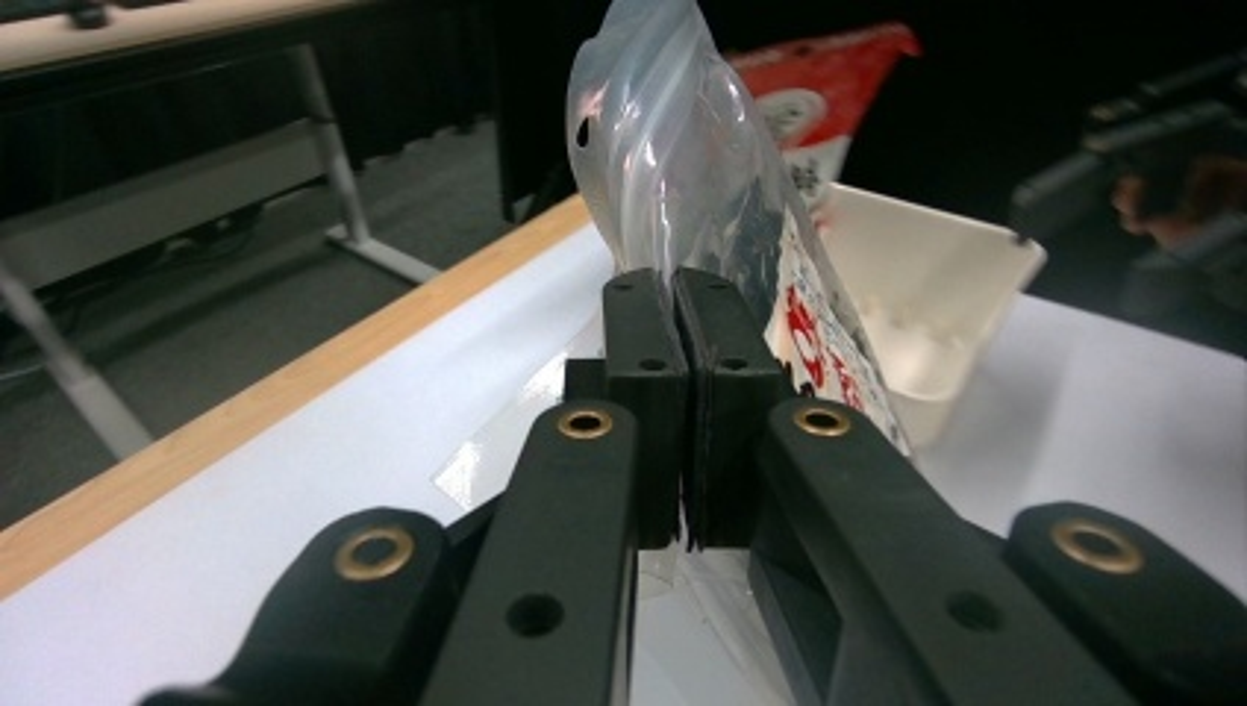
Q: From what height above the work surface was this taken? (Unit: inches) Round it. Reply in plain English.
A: The camera is at 11 inches.
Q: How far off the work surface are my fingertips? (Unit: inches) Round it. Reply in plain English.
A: The drop is 9 inches.
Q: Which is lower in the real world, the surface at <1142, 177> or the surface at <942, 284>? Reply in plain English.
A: The surface at <942, 284> is lower.
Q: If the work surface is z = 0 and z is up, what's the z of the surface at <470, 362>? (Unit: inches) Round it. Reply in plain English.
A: It's 0 inches up.
